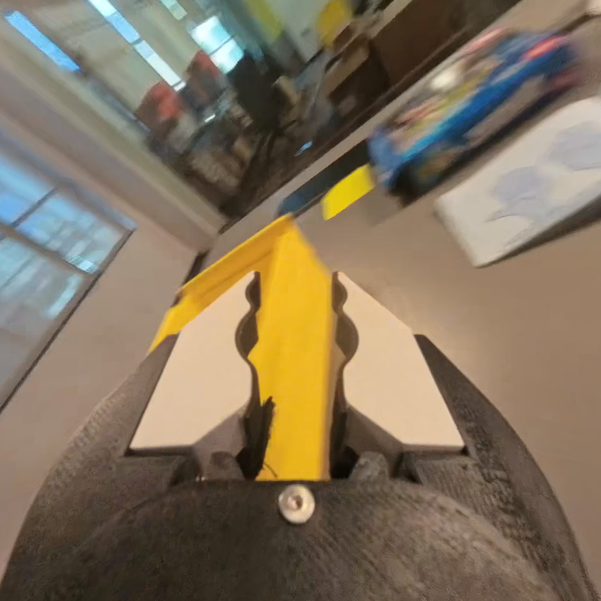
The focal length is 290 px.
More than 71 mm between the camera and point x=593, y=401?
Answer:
yes
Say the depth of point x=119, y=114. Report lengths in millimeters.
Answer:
3460 mm
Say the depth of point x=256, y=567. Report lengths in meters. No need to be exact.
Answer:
0.04 m
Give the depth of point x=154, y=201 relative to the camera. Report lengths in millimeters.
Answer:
3176 mm
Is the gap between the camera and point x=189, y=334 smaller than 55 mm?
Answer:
no
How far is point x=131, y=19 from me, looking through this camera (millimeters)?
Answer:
4357 mm
